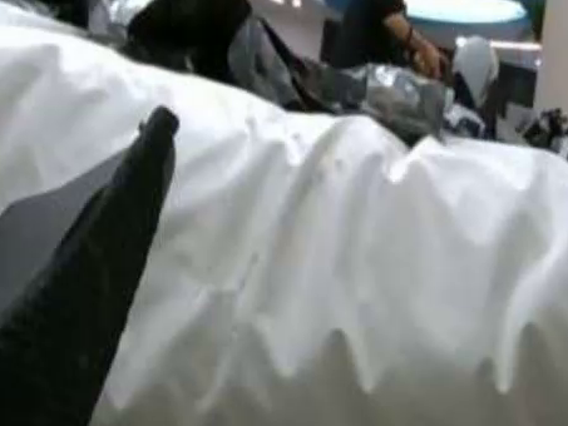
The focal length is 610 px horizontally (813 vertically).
What's the depth to point <162, 382>? Answer: 0.290 m
For this image, determine the depth of point <513, 390>. Answer: 0.276 m
Estimate how far from the lens point <493, 326> is. Answer: 0.284 m
